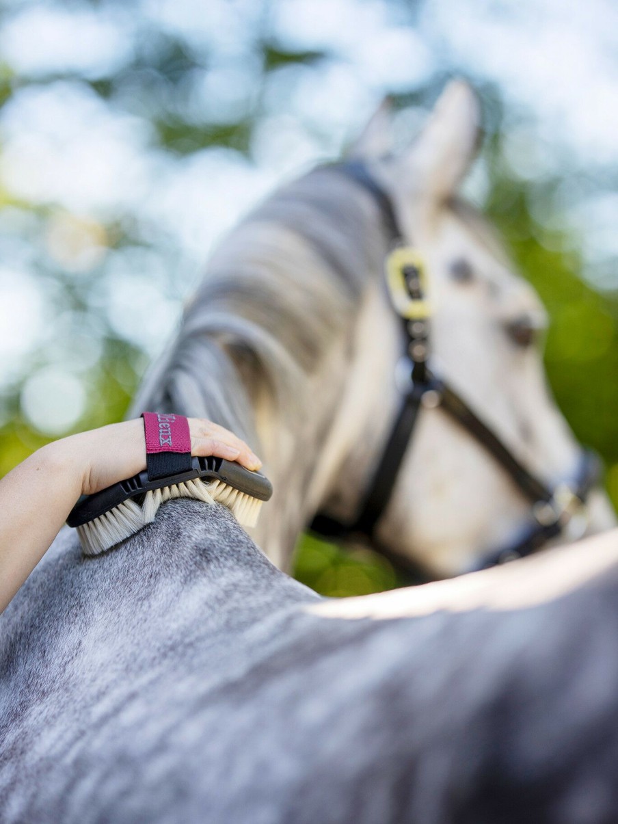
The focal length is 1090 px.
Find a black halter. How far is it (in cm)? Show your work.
Position in the image: (456, 408)
Edge pixels: (333, 167), (518, 556)
Size in the image = √((518 - 333)² + (556 - 167)²) = 431 px
Physical size ≈ 51.9 cm
Distance from the camera = focal length · physical size / size in the image = 1090 · 51.9 / 431 = 131.3 cm
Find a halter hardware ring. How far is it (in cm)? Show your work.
Position in the image: (405, 284)
Edge pixels: (400, 246), (415, 320)
Size in the image = √((415 - 400)² + (320 - 246)²) = 76 px
Physical size ≈ 8.9 cm
Distance from the camera = focal length · physical size / size in the image = 1090 · 8.9 / 76 = 127.6 cm
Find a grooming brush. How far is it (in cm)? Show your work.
Position in the image: (165, 486)
Edge pixels: (67, 519), (261, 474)
Size in the image = √((261 - 67)² + (519 - 474)²) = 199 px
Physical size ≈ 15.0 cm
Distance from the camera = focal length · physical size / size in the image = 1090 · 15.0 / 199 = 82.2 cm
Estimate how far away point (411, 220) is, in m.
1.356
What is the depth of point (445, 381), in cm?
129.0
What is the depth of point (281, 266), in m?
1.160
